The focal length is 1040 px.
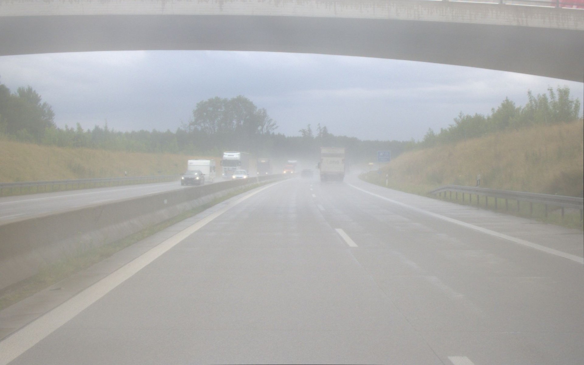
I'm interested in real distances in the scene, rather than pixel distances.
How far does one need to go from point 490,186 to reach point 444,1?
1102 centimetres

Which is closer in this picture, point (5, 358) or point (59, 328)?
point (5, 358)

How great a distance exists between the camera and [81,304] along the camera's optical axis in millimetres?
11599

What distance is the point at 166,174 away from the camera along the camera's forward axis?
30.2 meters

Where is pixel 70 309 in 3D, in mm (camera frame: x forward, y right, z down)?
(11115, -2339, 1381)

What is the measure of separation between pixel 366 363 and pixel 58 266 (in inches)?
284

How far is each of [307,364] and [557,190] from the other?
131ft

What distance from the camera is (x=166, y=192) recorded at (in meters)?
30.0

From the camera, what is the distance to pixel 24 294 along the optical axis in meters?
12.4

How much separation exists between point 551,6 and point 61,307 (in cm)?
2882

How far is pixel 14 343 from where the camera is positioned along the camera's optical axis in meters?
9.01

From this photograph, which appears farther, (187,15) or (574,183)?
(574,183)

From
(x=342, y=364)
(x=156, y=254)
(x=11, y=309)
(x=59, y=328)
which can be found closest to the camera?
(x=342, y=364)

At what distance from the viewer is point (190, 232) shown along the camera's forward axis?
24.1 metres

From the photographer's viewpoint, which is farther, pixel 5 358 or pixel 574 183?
pixel 574 183

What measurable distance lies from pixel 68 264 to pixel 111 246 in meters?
3.60

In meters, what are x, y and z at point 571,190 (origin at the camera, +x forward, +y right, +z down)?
(45.45, 12.27, 0.52)

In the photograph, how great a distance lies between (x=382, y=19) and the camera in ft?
120

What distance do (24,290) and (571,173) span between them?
120 feet

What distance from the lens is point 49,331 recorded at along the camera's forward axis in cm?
967

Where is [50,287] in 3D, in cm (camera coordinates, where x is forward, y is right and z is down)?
(1310, -300, 136)

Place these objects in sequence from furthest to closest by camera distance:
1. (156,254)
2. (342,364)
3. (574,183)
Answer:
(574,183) → (156,254) → (342,364)

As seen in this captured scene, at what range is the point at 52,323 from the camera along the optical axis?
10077 millimetres
